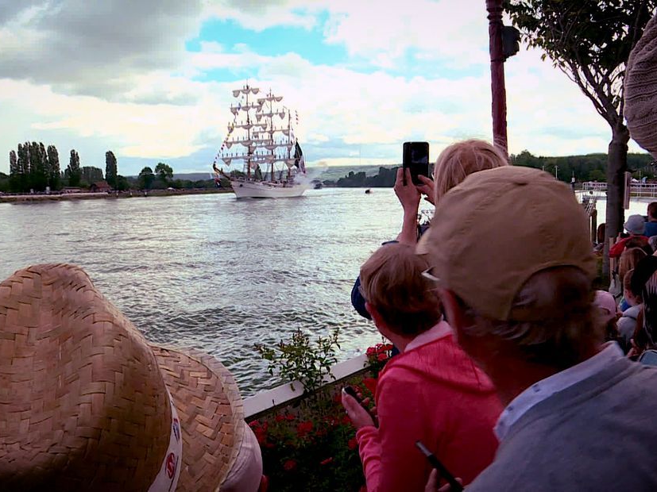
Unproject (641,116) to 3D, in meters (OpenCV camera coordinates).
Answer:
(0.73, -0.30, 1.28)

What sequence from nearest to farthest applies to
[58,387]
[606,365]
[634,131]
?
1. [606,365]
2. [634,131]
3. [58,387]

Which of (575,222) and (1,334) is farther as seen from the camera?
(1,334)

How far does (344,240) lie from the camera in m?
29.9

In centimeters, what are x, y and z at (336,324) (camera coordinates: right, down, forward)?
(14, 141, 985)

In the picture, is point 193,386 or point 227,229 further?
point 227,229

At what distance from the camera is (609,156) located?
883cm

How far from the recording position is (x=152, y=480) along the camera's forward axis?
1.51 m

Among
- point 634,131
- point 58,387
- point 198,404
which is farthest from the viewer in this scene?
point 198,404

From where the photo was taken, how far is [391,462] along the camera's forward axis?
1463mm

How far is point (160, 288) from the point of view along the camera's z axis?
53.7 feet

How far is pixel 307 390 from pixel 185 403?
2500 millimetres

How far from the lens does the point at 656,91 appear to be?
4.05 ft

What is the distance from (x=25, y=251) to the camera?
30.6 metres

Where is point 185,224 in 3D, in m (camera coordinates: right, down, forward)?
(-12.57, -1.92, 47.88)

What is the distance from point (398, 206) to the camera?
75.1 m

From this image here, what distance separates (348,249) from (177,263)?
7561 mm

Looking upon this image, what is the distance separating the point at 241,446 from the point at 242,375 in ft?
15.9

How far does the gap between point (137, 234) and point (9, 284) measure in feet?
126

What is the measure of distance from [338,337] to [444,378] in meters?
7.47

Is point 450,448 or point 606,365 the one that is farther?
point 450,448

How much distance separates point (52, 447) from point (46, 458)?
0.03 m

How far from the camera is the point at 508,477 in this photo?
810mm
